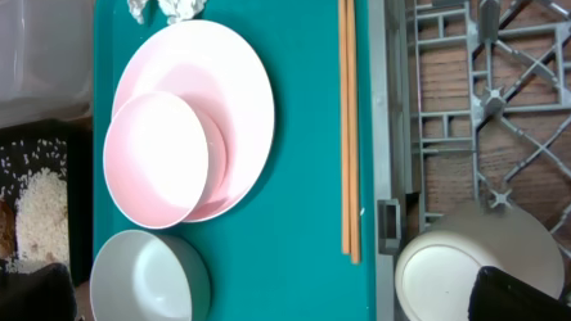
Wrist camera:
### Identify whichever of the surface at 371,257 and the small bowl at 165,157 lies farther from the camera.
Looks like the small bowl at 165,157.

### How far from the camera would you say the surface at 431,195 is? [millimetres]
About 310mm from the camera.

### For this image, determine the depth of the brown scrap at 1,218. [millimetres]
Somewhere near 499mm.

### Does the gap between the lens and the surface at 201,306 exceed 480mm? Answer yes or no.
No

### So how far away from us is the surface at 72,72 in this picture? [millimetres]
Roughly 429mm.

